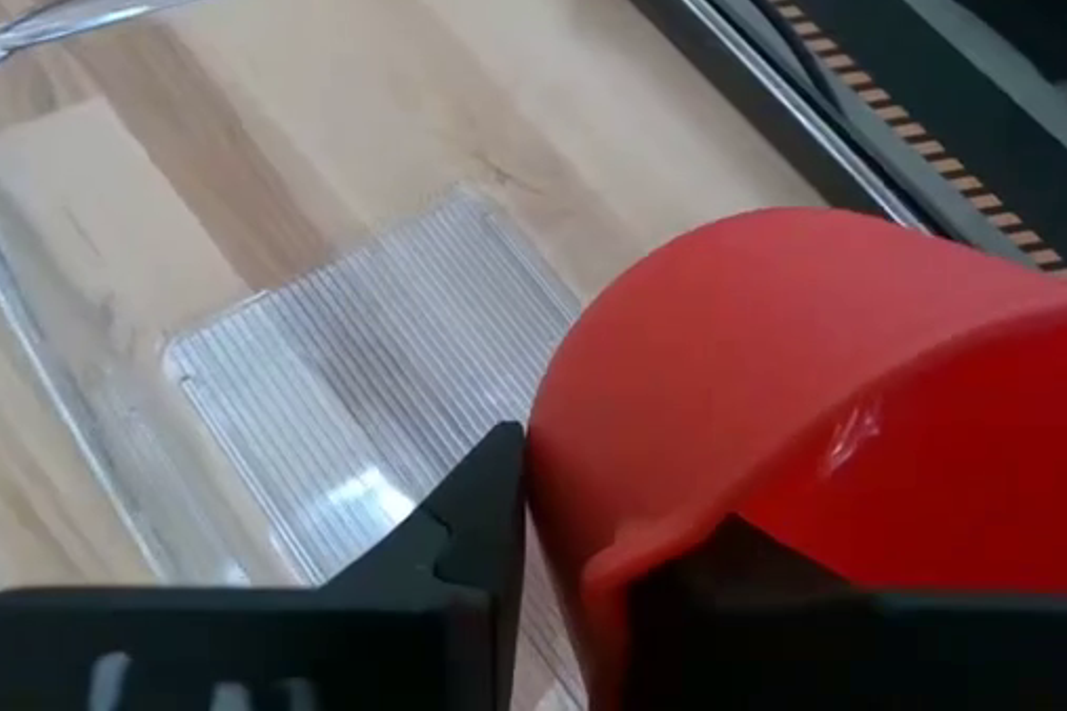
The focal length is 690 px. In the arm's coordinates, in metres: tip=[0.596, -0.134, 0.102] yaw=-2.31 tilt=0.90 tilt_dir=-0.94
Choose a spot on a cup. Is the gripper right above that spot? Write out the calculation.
Cup: at (796, 394)
Spot straight below the gripper: (554, 451)
Offset right in the picture ~ 0.013 m
Offset up in the picture ~ -0.007 m, ignoring height (the point only appears above the landing spot because of the viewpoint)
Picture right, in the arm's axes = (cos(yaw), sin(yaw)) = (cos(-2.31), sin(-2.31)) = (-0.674, -0.739)
Picture up, in the arm's axes = (-sin(yaw), cos(yaw)) = (0.739, -0.674)
Move = offset right * picture right + offset up * picture up = 0.013 * (-0.674, -0.739) + (-0.007) * (0.739, -0.674) = (-0.014, -0.005) m
New position = tip + move = (0.596, -0.134) + (-0.014, -0.005) = (0.582, -0.139) m
Length of the move = sqrt((-0.014)**2 + (-0.005)**2) = 0.015 m
Lined up (within 0.02 m)? 0.015 < 0.02, so yes
